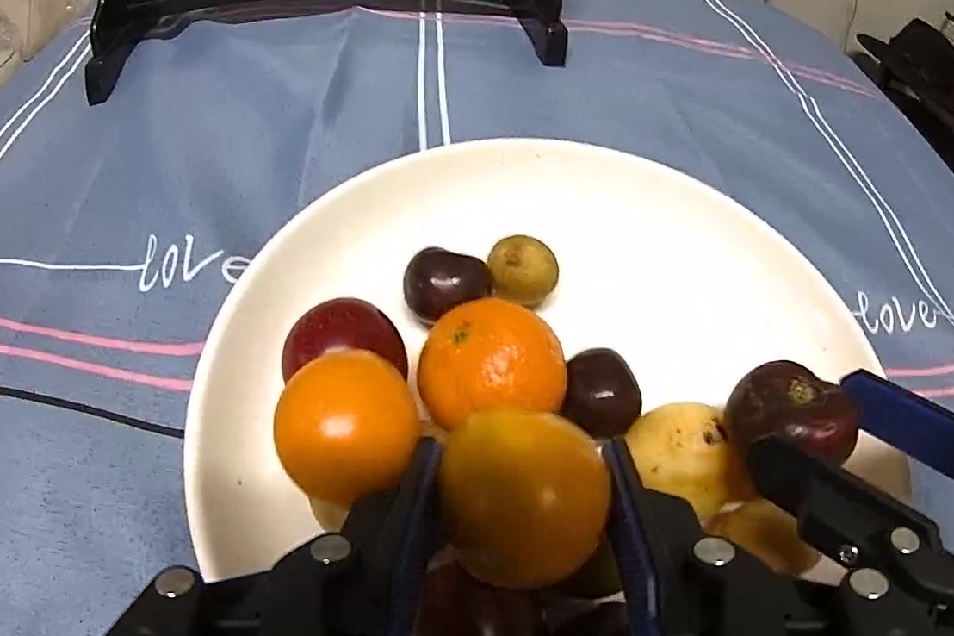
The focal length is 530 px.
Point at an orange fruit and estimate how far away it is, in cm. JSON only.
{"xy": [524, 497], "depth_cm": 9.2}
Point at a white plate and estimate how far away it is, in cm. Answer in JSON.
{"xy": [692, 252], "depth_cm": 22.9}
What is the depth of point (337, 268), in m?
0.185
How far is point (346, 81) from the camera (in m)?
0.286
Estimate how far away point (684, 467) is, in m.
0.144
